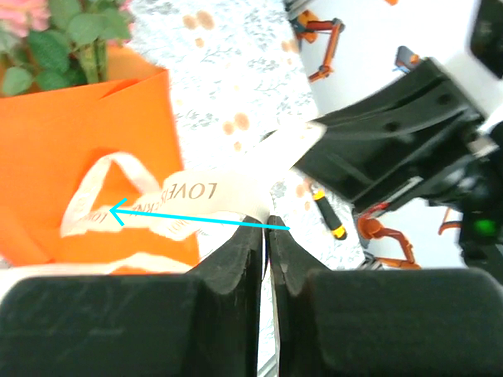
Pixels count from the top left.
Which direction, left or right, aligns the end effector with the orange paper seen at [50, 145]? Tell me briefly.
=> Left for the orange paper seen at [50, 145].
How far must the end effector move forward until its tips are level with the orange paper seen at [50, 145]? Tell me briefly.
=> Roughly 17.7 cm.
